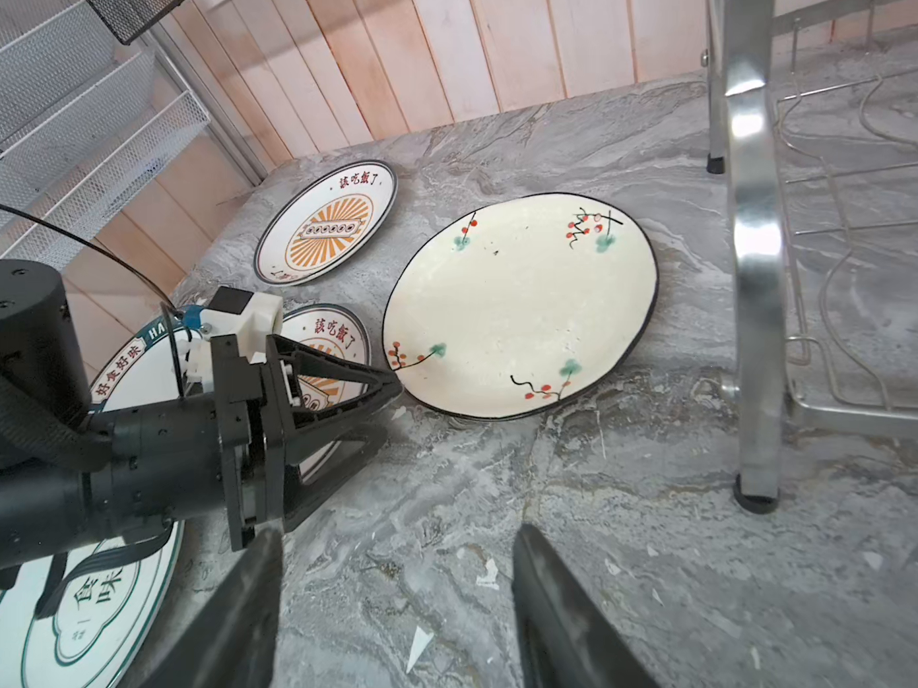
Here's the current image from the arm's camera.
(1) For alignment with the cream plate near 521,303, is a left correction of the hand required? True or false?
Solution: False.
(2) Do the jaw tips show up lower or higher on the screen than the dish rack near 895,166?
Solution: Lower.
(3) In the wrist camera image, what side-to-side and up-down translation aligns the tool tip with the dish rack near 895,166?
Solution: Right: 30.2 cm; up: 3.5 cm.
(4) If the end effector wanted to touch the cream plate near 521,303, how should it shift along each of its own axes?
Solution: Right: 9.5 cm; down: 6.1 cm; forward: 22.5 cm.
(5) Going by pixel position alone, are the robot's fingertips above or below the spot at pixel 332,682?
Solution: Above.
